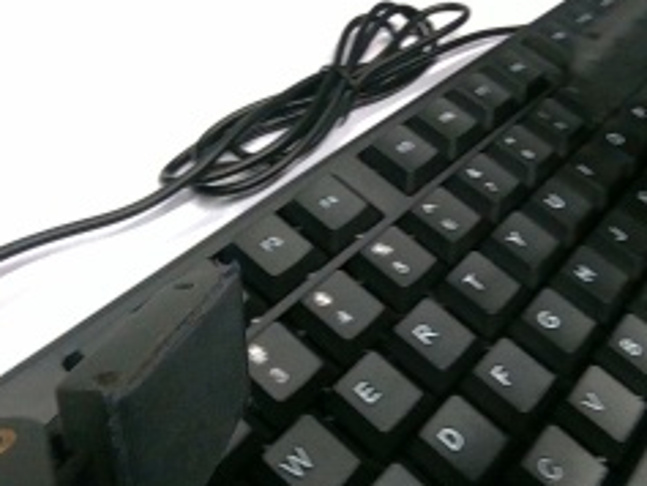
Query: What's the distance from my viewpoint to the letter keys near (440,345)? Roughly is fine.
Result: 128 mm.
Query: Quick one: depth of pixel (612,288)? Roughly is fine.
Result: 139 mm.
Query: What is the distance between the camera and pixel (17,184)? Roughly is fine.
Result: 176 mm.
Query: Tell me how far it is between the letter keys near (440,345) and pixel (612,288). Roughly is fine.
Result: 49 mm.
